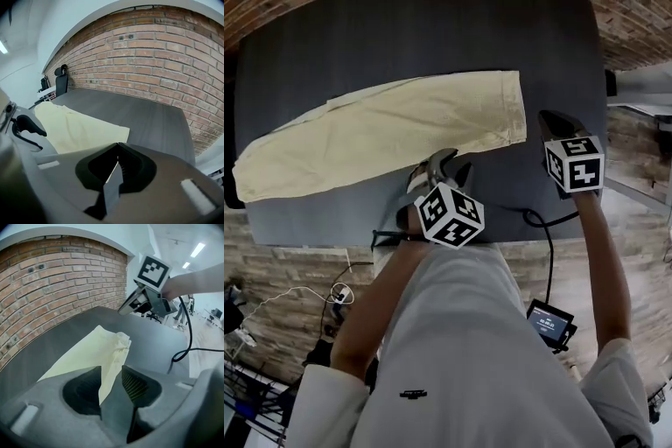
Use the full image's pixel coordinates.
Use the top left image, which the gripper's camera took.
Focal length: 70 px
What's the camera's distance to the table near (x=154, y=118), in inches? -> 11.7 in
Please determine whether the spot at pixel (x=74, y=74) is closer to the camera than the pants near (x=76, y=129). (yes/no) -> no
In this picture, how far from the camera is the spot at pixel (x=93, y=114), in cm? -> 36.6 cm
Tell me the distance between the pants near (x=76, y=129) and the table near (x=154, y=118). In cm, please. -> 38.7 cm
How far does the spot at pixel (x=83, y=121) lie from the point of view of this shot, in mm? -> 332 mm
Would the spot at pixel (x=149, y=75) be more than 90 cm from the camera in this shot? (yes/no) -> no
